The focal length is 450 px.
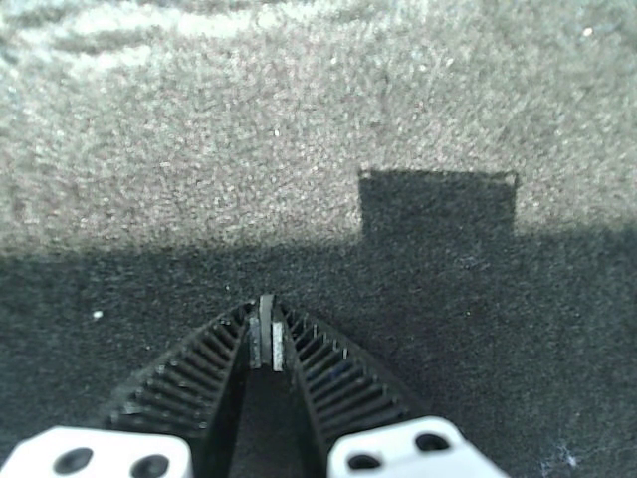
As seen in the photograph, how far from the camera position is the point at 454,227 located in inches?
5.32

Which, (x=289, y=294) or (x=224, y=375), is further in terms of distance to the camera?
(x=289, y=294)

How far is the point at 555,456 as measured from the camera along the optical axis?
152 mm

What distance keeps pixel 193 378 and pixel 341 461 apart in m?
0.04

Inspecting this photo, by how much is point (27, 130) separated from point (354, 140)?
0.09 metres

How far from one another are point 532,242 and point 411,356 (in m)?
0.05

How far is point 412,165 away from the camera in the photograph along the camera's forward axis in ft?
0.43

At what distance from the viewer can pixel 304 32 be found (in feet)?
0.41

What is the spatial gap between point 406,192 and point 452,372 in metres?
0.06

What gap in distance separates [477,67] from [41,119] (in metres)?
0.12

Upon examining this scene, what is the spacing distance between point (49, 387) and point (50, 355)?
11mm

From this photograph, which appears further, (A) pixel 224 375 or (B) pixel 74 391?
(B) pixel 74 391

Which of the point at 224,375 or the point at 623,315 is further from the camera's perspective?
the point at 623,315

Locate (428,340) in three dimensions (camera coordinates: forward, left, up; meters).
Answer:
(0.142, -0.038, -0.034)

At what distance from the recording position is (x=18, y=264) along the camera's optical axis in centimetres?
13.6

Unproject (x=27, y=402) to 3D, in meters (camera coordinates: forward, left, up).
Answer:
(0.145, 0.090, -0.055)

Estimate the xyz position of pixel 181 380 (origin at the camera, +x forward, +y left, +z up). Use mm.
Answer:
(90, 25, -29)

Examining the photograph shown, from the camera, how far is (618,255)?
0.14 meters

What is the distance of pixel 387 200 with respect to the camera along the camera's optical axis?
0.13 metres

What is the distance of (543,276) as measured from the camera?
5.46 inches

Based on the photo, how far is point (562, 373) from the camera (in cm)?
14.5
